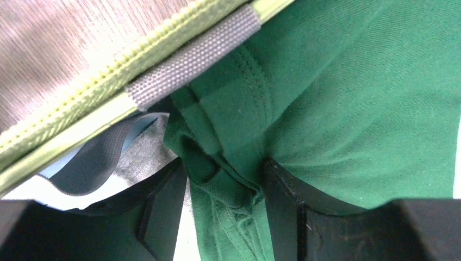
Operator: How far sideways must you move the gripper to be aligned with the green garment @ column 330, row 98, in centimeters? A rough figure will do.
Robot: Right 6 centimeters
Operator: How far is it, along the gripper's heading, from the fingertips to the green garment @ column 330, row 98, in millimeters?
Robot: 21 millimeters
